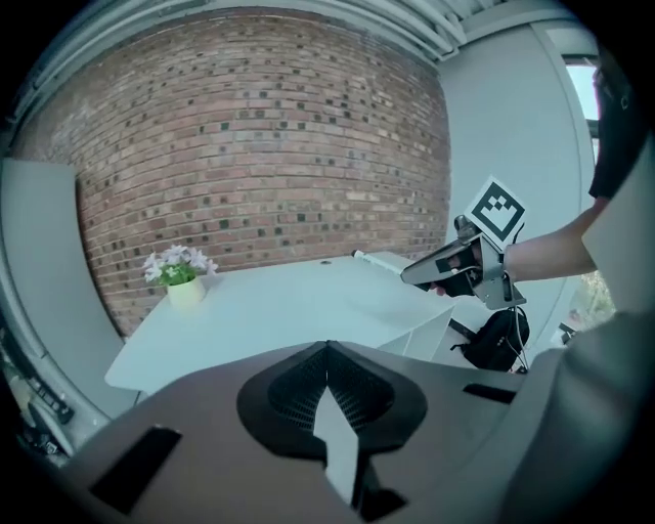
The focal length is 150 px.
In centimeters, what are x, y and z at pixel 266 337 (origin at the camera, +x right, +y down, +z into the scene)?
(-14.3, 17.5, 33.4)

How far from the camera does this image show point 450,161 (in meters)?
1.030

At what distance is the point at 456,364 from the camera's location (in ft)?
2.811

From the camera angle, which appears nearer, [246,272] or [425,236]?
[246,272]

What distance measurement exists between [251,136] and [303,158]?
27.7cm

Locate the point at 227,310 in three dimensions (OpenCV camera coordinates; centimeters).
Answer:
(-30.6, 14.5, 42.0)

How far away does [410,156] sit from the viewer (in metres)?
0.885

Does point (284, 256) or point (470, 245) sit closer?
point (470, 245)

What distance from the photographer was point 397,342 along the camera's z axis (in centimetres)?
53.8

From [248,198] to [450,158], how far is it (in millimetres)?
1670

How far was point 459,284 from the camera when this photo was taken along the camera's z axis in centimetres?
20.2

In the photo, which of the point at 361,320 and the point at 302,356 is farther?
the point at 361,320

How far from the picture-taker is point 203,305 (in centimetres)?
43.4

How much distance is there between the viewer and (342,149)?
734 millimetres

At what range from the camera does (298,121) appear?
2.007 ft

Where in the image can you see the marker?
(374, 260)

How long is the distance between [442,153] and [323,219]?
123.5cm

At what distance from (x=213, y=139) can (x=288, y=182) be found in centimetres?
42.9
